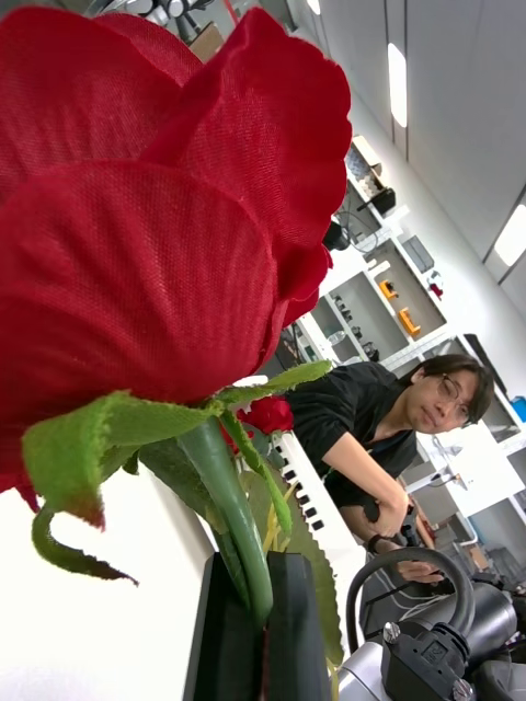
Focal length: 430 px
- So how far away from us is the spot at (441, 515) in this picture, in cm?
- about 384 centimetres
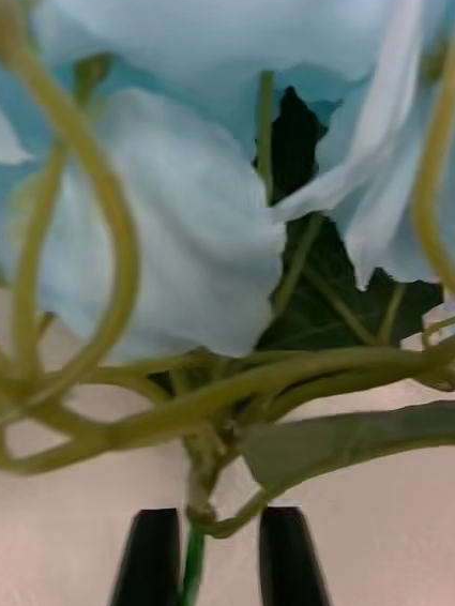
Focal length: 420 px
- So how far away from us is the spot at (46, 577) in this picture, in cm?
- about 13 centimetres
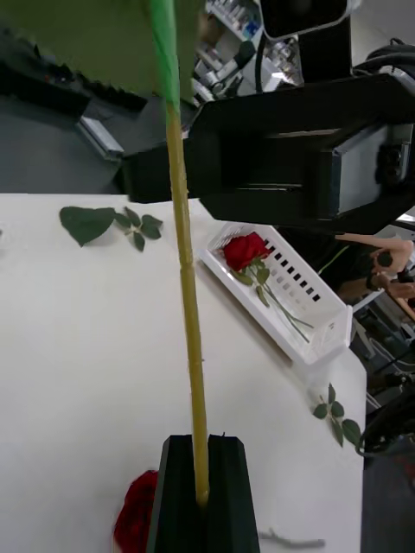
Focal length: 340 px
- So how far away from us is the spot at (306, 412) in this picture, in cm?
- about 64 centimetres
